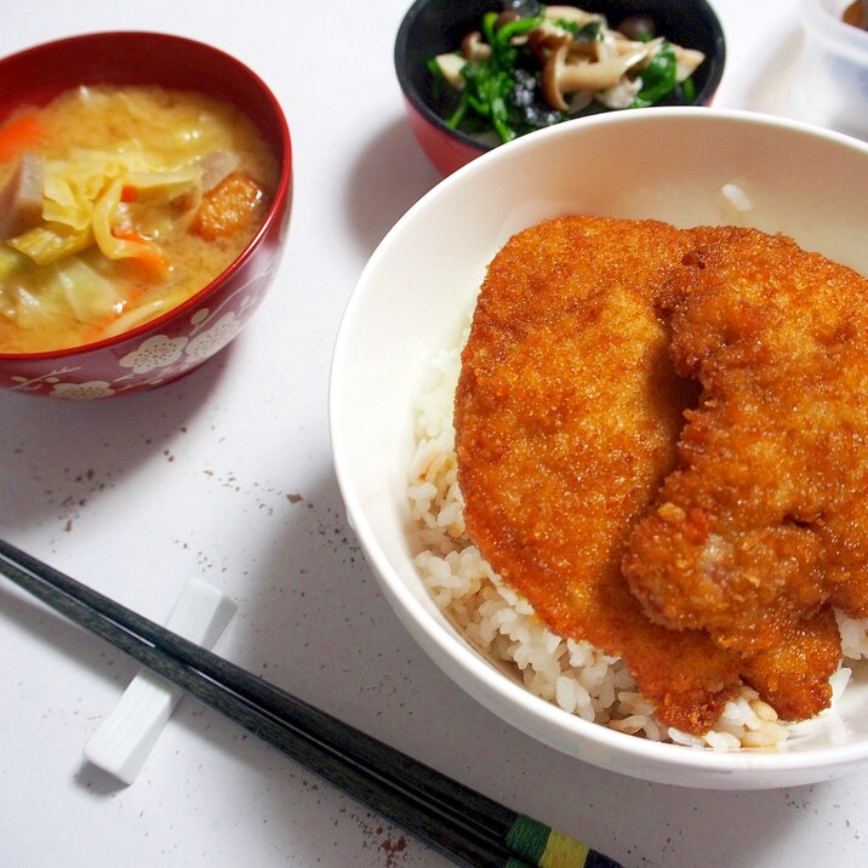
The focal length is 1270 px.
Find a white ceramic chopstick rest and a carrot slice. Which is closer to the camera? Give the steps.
White ceramic chopstick rest: at (153, 690), depth ≈ 33.6 cm
Carrot slice: at (146, 251), depth ≈ 38.7 cm
Depths: 33.6 < 38.7
Closer to the camera: white ceramic chopstick rest
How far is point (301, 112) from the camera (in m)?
0.452
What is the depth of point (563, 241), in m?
0.344
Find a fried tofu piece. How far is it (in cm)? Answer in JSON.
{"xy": [229, 206], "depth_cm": 39.7}
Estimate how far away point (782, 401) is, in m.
0.295
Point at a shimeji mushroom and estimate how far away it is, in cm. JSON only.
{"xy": [584, 74], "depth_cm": 42.9}
